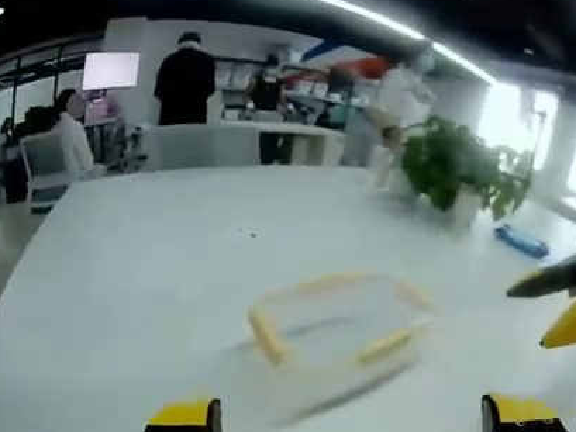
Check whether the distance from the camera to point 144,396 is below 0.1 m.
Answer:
no
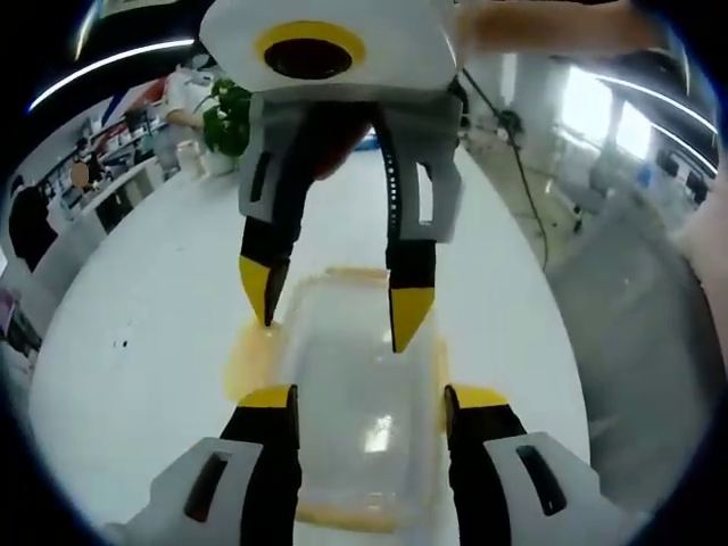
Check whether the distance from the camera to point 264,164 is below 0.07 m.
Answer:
no
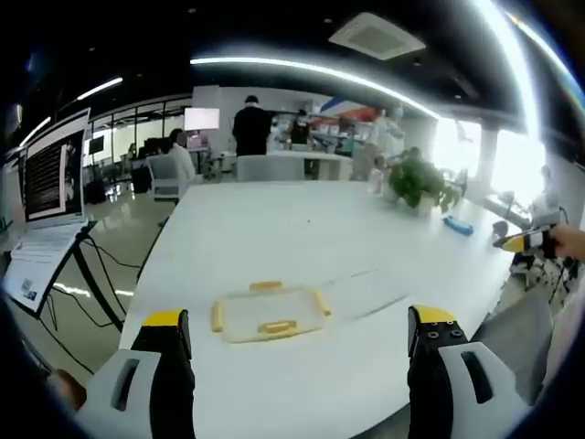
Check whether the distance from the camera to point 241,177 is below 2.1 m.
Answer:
yes
